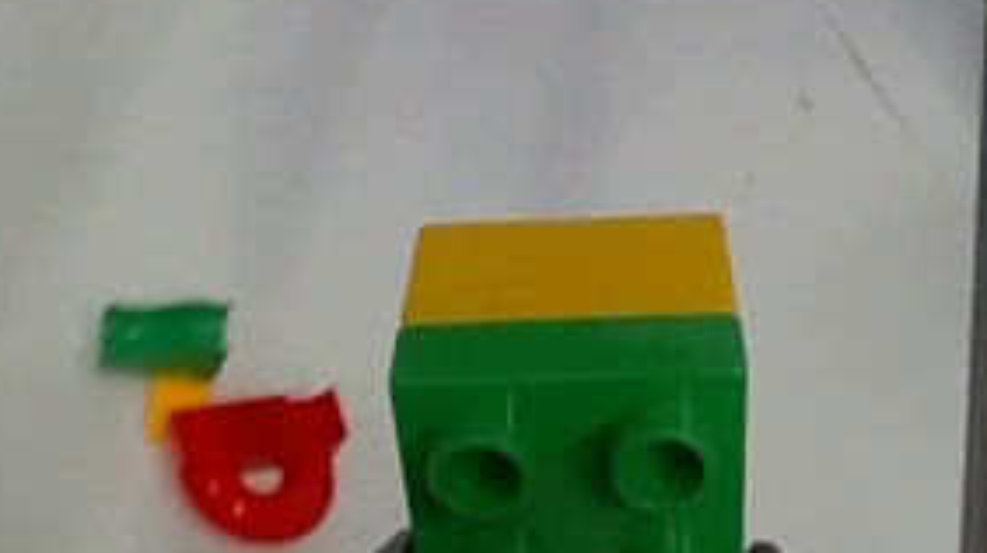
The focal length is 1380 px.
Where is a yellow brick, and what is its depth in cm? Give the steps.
Pixel: (659, 264)
Edge pixels: (412, 275), (731, 263)
Apparent size = √((731 − 412)² + (275 − 263)²) = 319 px
Physical size ≈ 3.1 cm
Distance = focal length × physical size ÷ apparent size = 1380 × 3.1 ÷ 319 = 13.4 cm
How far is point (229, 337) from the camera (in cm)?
41.0
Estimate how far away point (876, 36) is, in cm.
62.1
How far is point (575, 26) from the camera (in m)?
0.534
